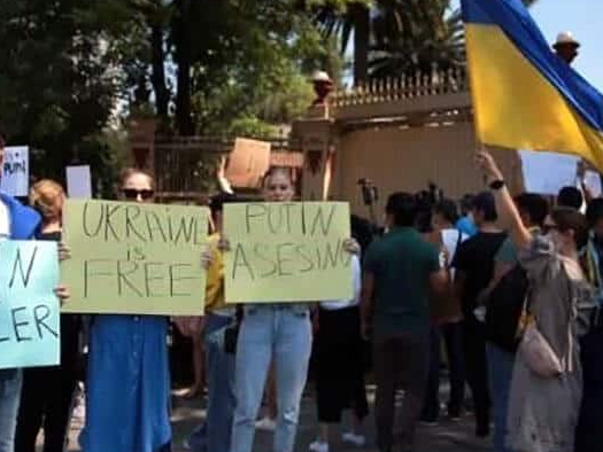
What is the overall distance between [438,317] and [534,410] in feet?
6.75

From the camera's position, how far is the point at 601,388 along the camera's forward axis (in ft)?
18.6

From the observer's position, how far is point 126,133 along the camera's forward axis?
1522 cm

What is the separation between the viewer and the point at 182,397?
781 cm

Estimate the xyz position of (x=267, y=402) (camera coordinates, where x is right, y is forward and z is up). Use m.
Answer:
(-0.28, 7.08, -1.43)

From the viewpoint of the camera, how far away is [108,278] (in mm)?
4450

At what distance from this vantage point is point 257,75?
1601 centimetres

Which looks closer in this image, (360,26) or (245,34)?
(245,34)

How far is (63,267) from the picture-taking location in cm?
434

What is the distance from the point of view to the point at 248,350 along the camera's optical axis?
4924mm

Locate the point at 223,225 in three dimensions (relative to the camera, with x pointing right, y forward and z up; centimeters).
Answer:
(-44, 491, 0)

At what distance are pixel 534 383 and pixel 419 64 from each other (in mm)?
37471

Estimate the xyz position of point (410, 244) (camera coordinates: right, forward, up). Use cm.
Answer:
(71, 567, -12)

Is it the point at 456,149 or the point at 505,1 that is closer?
the point at 505,1

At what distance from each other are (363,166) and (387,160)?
51 cm

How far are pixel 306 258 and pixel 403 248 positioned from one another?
933 millimetres

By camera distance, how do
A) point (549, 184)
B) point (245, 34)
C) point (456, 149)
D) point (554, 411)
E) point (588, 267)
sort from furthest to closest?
point (245, 34) > point (456, 149) > point (549, 184) > point (588, 267) > point (554, 411)

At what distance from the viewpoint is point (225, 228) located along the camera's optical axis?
489 cm

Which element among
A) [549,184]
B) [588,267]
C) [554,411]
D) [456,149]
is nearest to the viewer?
[554,411]

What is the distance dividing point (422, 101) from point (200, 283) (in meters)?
8.76

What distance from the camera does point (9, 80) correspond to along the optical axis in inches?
510

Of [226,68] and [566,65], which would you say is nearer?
[566,65]

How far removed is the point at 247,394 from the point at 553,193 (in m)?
3.93
